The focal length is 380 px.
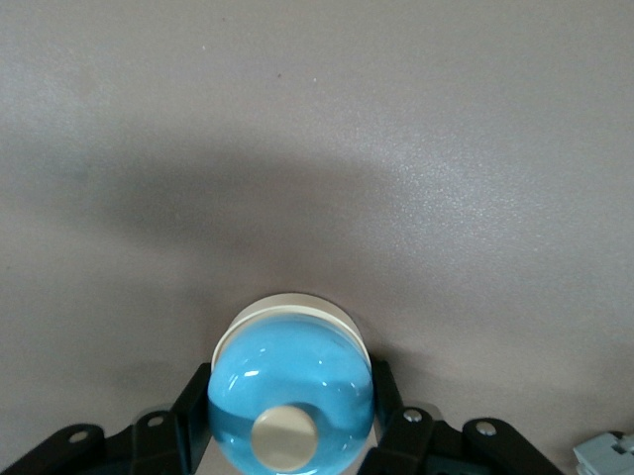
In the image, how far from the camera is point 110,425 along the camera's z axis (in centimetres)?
15.4

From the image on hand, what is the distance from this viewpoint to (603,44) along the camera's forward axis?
0.431 ft

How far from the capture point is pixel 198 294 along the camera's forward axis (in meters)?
0.147

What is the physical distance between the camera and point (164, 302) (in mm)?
147

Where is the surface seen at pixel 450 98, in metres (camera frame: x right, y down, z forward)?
(0.046, -0.050, 0.135)

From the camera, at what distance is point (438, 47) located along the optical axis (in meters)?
0.133

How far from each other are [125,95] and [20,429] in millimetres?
141

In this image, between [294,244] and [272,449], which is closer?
[272,449]

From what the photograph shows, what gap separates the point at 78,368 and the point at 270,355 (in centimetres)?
8.9

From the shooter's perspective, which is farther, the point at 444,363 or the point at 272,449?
the point at 444,363

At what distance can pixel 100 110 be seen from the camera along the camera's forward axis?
140 millimetres

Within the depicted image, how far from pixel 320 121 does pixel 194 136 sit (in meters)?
0.046

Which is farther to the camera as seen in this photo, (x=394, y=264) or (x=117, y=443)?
(x=394, y=264)

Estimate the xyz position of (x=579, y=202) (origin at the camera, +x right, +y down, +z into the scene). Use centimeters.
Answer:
(9.4, -1.3, 13.8)

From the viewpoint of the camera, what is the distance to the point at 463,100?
13.5 centimetres

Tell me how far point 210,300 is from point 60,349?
0.064 metres

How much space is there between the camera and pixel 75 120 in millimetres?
140
